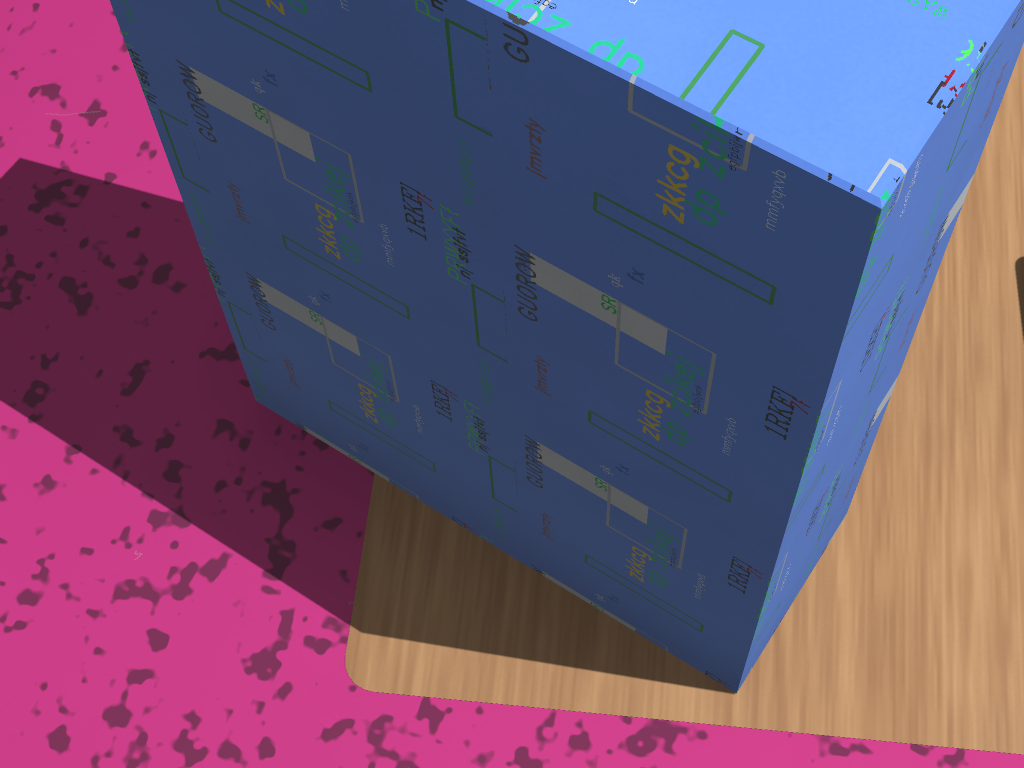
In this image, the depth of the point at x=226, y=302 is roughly 391 millimetres.
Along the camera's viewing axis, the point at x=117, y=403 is 441 millimetres out.
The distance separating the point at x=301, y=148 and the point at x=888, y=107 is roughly 119 millimetres.
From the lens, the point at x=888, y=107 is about 220 millimetres away.
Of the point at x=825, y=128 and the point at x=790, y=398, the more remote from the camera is the point at x=790, y=398.
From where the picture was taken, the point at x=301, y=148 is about 301 millimetres away.
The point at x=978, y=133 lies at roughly 263 millimetres from the camera.
